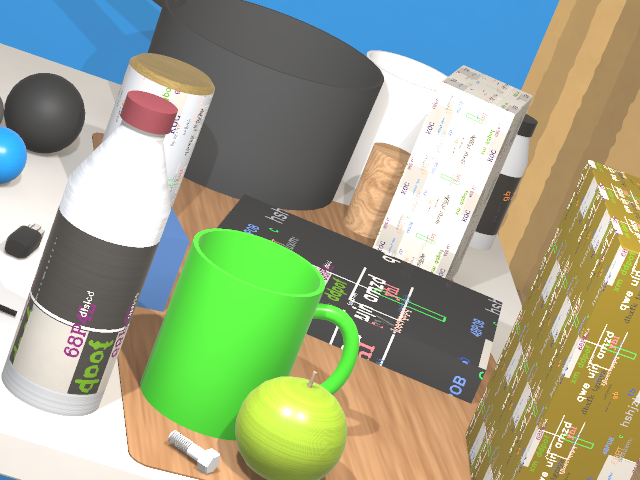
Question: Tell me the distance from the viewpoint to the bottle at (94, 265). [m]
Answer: About 1.0 m.

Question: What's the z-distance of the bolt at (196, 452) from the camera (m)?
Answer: About 1.1 m.

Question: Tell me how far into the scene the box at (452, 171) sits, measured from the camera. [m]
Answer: About 1.4 m.

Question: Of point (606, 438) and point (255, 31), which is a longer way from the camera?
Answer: Point (255, 31).

